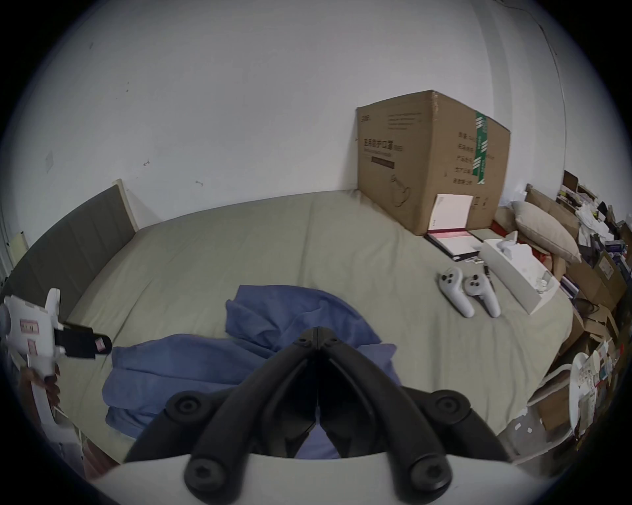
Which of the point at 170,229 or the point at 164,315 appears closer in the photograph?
the point at 164,315

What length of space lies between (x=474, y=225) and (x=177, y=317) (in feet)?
3.53

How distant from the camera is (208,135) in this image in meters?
0.75

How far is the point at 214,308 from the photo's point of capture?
36.8cm

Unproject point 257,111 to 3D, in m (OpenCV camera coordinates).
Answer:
(-0.297, -0.718, 0.745)

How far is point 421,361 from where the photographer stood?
0.813 ft

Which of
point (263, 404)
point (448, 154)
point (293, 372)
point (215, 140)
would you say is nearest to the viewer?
point (263, 404)

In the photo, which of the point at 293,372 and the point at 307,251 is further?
the point at 307,251

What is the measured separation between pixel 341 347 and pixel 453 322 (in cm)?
36.0

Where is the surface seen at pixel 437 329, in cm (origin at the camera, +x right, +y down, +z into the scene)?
(23.7, 14.9, 29.5)

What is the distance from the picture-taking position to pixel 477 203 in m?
0.55

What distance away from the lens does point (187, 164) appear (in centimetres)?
79.9

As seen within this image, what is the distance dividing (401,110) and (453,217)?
0.44 meters

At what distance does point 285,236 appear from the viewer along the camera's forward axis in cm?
61.7

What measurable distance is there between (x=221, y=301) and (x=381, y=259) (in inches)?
16.50

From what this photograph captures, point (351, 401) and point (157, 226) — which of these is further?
point (157, 226)

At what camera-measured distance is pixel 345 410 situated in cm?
6.5

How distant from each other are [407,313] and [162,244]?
3.052 feet

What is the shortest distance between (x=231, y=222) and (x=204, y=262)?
28.1cm

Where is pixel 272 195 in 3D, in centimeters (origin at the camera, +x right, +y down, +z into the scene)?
(-25.0, -32.6, 101.7)

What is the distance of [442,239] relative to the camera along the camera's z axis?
21.60 inches

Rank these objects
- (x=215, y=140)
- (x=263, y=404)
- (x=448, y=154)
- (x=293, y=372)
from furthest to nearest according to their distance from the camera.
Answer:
(x=215, y=140) → (x=448, y=154) → (x=293, y=372) → (x=263, y=404)

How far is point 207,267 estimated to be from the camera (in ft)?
1.62
